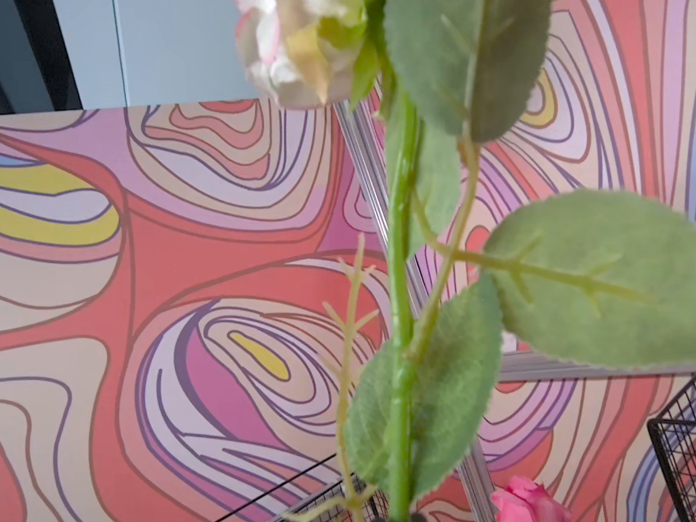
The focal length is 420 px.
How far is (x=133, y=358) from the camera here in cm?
55.0

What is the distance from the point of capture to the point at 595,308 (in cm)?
7.4

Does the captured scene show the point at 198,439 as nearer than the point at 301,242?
Yes

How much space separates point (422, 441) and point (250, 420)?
1.779 ft

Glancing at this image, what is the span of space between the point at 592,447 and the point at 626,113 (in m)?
0.367

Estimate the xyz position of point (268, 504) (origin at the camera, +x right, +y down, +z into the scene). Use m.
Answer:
(-0.105, 0.306, 0.555)

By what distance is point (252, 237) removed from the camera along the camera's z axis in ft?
2.123

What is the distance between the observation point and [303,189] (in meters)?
0.699

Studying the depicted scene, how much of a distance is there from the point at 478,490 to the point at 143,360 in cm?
54.0

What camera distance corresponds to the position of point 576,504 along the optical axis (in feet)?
1.709

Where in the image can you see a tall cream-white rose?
[295,17]

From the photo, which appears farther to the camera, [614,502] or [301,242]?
[301,242]

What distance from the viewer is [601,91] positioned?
40.8cm

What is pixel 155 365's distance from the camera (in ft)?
1.828

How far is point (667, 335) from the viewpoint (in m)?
0.068

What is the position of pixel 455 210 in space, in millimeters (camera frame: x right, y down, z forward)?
(23, -10, 88)

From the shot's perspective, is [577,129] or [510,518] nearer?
[510,518]

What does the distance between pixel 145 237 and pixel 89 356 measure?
15.4 centimetres
